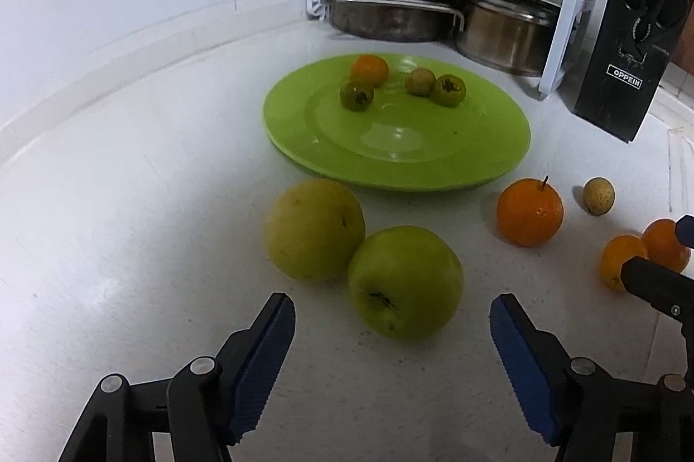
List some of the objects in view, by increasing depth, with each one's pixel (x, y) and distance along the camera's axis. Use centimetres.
green apple: [404, 282]; 12.7 cm
green apple: [313, 232]; 14.2 cm
green plate: [404, 142]; 25.6 cm
small green fruit: [355, 96]; 26.8 cm
small green fruit: [449, 90]; 29.0 cm
small green fruit: [420, 82]; 29.9 cm

